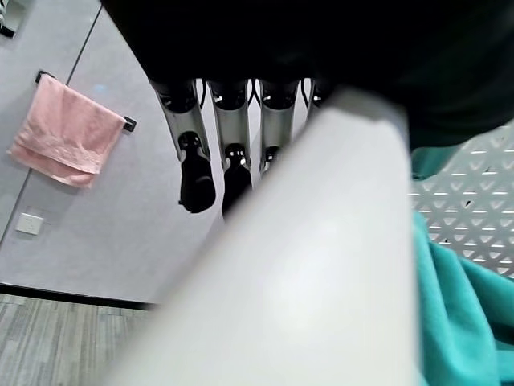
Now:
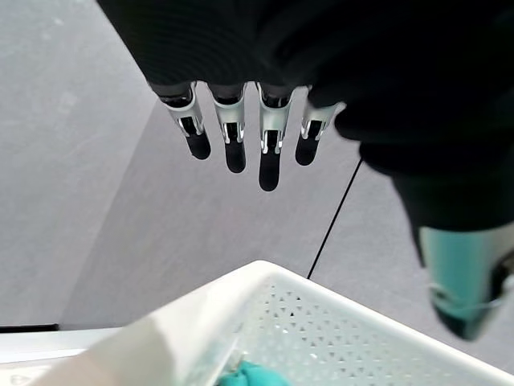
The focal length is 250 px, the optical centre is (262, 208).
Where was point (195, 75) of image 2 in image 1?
on the gripper
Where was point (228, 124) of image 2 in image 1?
moved
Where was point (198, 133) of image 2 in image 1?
moved
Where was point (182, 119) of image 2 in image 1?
moved
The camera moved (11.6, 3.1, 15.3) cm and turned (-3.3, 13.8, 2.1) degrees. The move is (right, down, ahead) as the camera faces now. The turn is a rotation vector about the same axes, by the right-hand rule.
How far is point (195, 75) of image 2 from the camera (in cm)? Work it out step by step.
In image 1: it moves with the camera, so can't triangulate
Depth by eye ≈ 10.7 cm
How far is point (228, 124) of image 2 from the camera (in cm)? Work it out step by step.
In image 1: it moved, so can't triangulate
Depth by eye ≈ 17.2 cm
